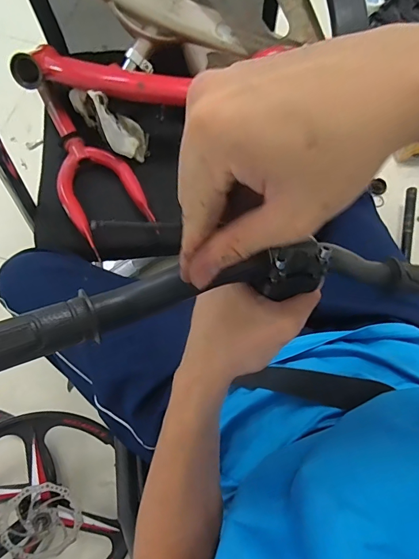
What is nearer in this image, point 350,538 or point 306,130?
point 306,130

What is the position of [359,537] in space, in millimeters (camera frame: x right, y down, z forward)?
(97, 167, 229)

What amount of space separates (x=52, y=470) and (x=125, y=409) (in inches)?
21.38

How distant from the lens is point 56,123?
2.339ft

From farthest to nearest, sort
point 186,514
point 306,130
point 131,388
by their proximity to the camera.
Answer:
point 131,388 > point 186,514 > point 306,130

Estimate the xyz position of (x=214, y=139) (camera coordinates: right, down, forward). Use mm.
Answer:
(2, -52, 158)

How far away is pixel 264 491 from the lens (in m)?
0.287

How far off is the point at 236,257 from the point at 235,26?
57.5cm

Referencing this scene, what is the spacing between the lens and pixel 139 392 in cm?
44.2

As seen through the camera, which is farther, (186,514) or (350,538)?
(186,514)

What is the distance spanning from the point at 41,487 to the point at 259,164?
0.819 metres

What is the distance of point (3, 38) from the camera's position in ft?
4.127

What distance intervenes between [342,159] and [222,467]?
34.3 centimetres

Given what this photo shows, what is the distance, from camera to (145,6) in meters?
0.662

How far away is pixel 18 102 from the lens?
1.348m

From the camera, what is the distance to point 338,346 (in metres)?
0.435

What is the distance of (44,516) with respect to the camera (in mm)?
717

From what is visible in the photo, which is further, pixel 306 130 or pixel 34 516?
pixel 34 516

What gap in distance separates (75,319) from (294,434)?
25.6 centimetres

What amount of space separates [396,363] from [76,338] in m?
0.346

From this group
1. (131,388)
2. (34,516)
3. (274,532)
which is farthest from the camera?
(34,516)

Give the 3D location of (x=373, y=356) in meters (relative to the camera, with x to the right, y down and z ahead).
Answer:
(0.181, 0.087, 0.421)

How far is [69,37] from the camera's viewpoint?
143.2 cm
